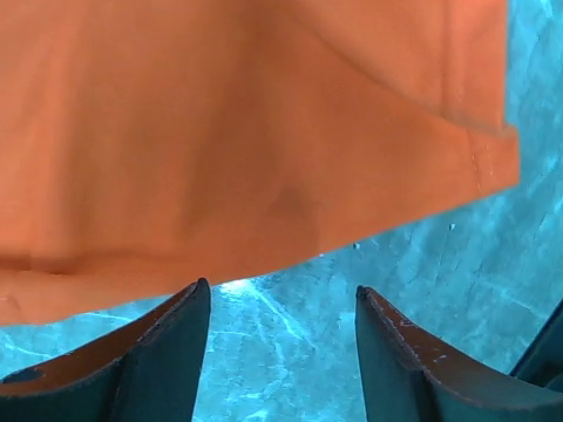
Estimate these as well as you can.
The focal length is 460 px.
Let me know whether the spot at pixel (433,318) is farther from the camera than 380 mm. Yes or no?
No
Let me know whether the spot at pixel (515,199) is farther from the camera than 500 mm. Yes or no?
No
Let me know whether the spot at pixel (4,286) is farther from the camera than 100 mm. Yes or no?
Yes
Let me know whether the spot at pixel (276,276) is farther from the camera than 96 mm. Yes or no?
Yes
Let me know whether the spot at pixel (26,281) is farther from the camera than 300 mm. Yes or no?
No
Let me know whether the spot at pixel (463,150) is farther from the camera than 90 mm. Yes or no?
Yes
